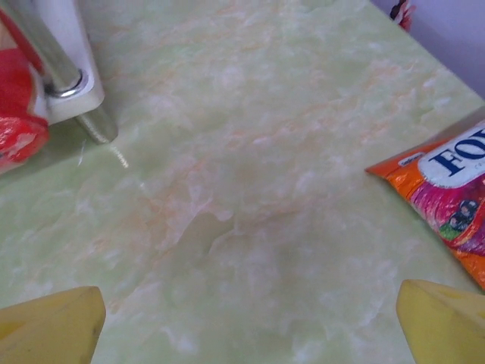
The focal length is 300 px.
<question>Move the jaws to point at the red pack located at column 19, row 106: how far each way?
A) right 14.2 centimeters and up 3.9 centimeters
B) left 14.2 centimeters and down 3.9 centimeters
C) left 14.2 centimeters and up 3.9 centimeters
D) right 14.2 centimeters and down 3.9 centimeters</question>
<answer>C</answer>
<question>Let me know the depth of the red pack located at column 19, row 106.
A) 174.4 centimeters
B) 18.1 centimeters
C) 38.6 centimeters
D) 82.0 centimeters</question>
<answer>B</answer>
